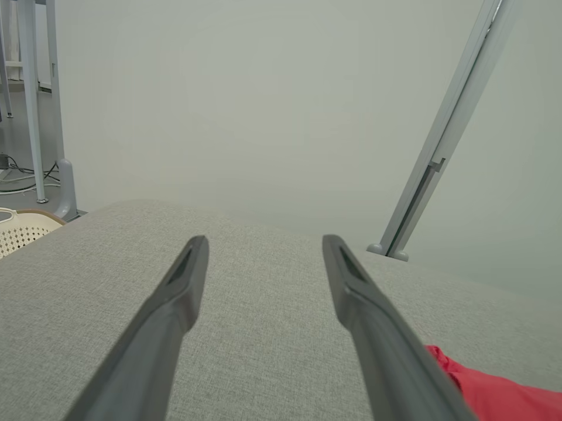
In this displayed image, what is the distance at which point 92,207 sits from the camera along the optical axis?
90.8cm

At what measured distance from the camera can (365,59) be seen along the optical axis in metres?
0.647

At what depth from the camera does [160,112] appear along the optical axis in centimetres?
75.4

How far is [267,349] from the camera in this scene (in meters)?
0.248

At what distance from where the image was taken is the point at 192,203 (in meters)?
0.840

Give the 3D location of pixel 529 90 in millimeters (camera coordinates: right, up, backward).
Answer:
(532, 257, -617)

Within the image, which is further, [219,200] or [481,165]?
[219,200]

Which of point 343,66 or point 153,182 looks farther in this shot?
point 153,182

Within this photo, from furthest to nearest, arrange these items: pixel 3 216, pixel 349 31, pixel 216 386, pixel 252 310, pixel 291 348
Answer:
1. pixel 3 216
2. pixel 349 31
3. pixel 252 310
4. pixel 291 348
5. pixel 216 386

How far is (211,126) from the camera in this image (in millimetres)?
749

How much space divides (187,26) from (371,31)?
41.4 centimetres

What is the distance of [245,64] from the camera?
68.5cm

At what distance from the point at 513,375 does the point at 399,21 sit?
0.654 meters

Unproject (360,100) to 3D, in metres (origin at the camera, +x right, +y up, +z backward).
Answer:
(0.185, 0.253, -0.677)

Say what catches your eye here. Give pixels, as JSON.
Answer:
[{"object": "red garment", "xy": [530, 400]}]

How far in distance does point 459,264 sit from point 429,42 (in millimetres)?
560

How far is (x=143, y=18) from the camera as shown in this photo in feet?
2.214

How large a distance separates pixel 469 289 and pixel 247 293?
354mm
